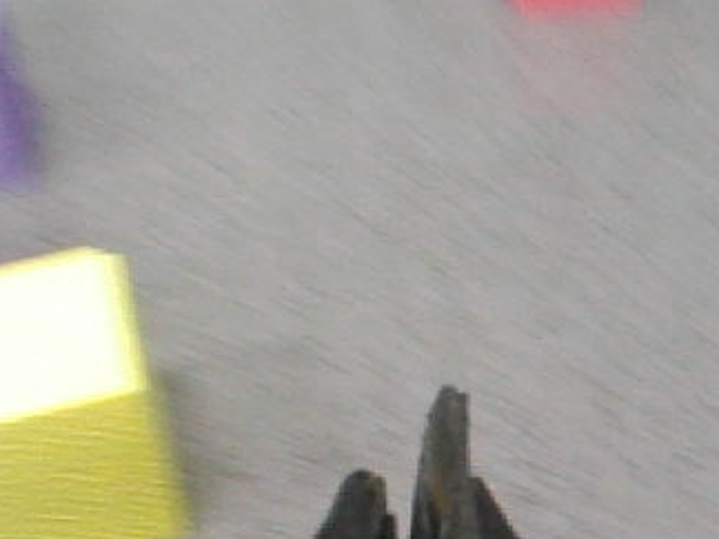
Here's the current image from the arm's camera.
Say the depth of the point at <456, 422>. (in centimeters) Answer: I'd say 11.6 centimetres.
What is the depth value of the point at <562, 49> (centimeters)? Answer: Close to 52.9 centimetres.
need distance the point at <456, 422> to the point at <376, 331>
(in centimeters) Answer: About 26.3 centimetres.
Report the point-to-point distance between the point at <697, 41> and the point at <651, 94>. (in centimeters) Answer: It's about 5.7 centimetres.
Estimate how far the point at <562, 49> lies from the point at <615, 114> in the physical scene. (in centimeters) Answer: It comes to 6.3 centimetres.
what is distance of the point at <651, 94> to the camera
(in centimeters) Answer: 49.0 centimetres, roughly.
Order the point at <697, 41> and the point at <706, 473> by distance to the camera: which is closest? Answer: The point at <706, 473> sits closer.
